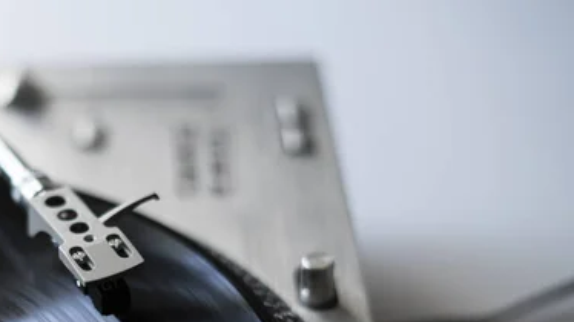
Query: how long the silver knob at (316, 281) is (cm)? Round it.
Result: 2 cm
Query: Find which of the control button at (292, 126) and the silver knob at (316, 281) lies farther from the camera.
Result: the control button
